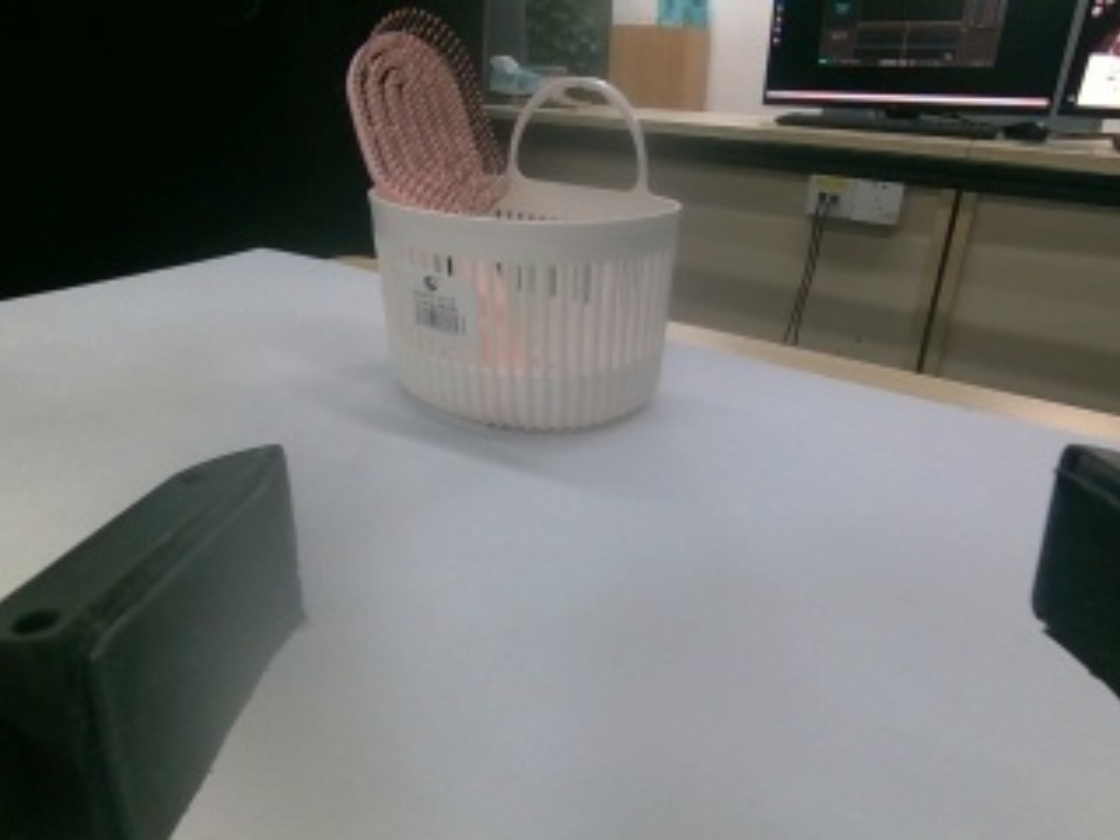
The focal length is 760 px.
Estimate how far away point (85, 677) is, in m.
0.053
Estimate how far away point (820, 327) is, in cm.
154.1
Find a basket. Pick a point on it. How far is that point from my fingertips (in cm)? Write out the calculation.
Where the fingertips would meet: at (653, 463), depth ~ 11.2 cm
Basket: at (526, 288), depth ~ 32.8 cm
Ahead = object depth - fingertip depth = 32.8 - 11.2 = 21.6 cm
Right of the fingertips ~ -3.8 cm
Down from the fingertips ~ -6.2 cm
Straight-line distance = sqrt(ahead**2 + right**2 + down**2) = sqrt(21.6**2 + (-3.8)**2 + (-6.2)**2) = 22.8 cm
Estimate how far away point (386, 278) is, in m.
0.373
